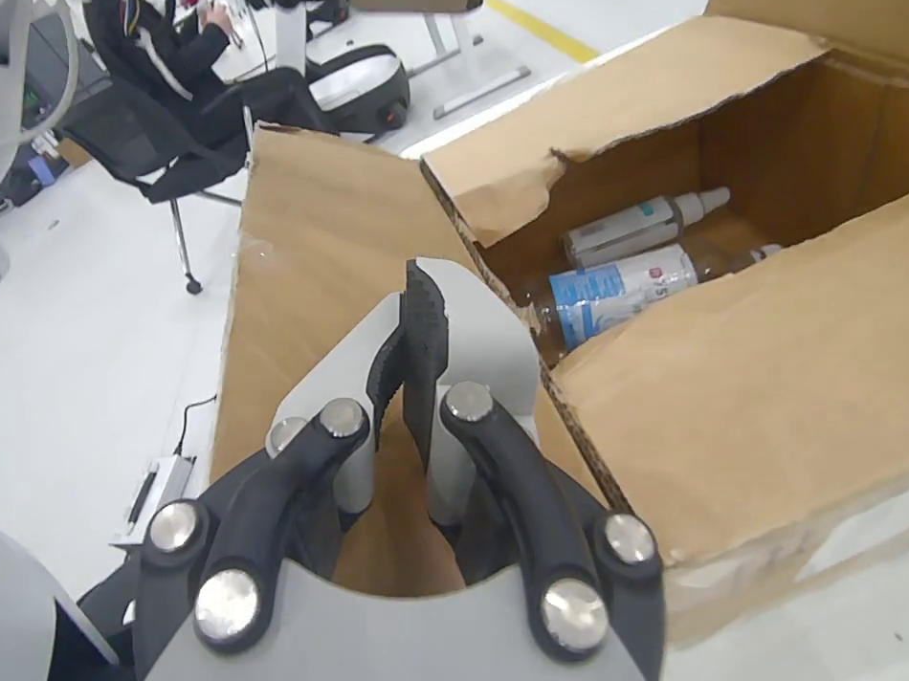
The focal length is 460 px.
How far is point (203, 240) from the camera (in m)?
2.187
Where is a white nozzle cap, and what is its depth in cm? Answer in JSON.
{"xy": [697, 206], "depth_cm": 35.1}
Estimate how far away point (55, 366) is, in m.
1.977
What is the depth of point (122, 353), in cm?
183.8
